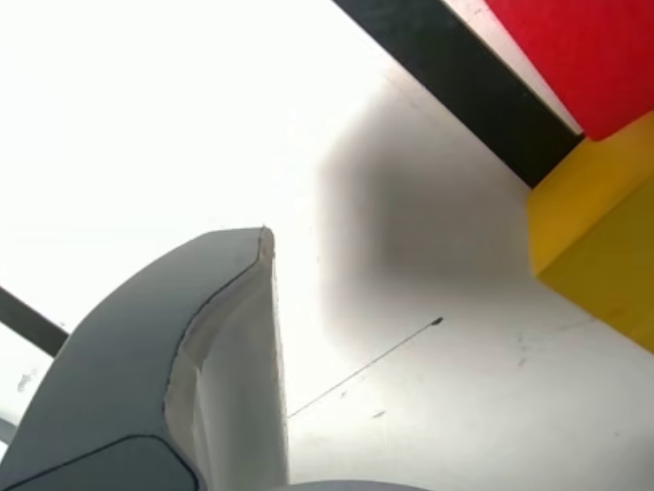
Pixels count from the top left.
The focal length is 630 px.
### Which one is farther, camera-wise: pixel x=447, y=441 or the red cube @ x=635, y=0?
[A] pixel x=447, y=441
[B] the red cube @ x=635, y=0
A

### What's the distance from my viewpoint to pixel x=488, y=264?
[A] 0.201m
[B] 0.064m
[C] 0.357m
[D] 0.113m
A

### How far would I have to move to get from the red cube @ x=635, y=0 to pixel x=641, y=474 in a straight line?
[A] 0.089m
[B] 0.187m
B

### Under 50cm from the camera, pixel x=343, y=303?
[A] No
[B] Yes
B

